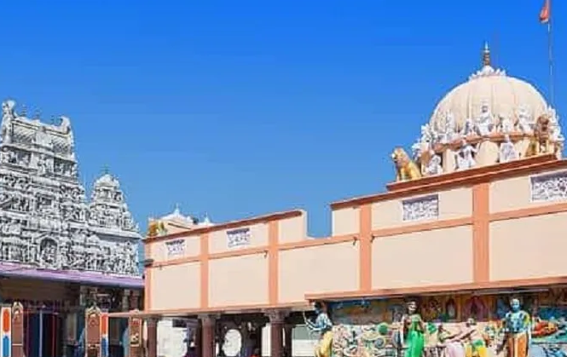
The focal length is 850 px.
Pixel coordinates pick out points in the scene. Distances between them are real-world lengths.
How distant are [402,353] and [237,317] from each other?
10566mm

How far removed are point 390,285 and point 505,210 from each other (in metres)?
3.55

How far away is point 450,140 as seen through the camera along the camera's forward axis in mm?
28330

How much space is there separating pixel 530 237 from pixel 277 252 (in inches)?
317

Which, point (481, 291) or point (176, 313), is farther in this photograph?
point (176, 313)

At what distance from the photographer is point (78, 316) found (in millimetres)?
50228

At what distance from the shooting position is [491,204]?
19.1m

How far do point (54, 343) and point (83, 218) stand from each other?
10.7 metres

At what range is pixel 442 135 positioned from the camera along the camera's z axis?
94.4 feet

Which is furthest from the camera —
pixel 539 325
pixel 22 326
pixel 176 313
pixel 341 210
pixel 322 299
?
pixel 22 326

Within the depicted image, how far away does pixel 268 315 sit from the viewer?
23967 millimetres

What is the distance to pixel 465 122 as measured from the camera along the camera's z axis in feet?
93.3

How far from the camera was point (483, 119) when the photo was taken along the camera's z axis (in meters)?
27.9

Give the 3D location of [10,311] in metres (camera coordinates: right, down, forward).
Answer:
(-13.16, 6.42, 41.07)

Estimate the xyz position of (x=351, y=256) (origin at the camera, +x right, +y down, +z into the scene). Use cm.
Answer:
(176, 200, 2193)

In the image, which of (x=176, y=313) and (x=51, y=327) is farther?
(x=51, y=327)

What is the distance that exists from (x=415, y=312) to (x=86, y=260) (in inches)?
1772

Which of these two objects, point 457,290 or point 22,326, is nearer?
point 457,290

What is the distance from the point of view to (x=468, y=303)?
15.2 meters

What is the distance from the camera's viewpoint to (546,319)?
13.9 metres

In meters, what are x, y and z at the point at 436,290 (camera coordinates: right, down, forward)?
(2.79, 2.06, 15.51)

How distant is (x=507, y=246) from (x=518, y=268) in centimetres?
58

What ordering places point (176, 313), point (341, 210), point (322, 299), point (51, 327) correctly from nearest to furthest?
point (322, 299)
point (341, 210)
point (176, 313)
point (51, 327)
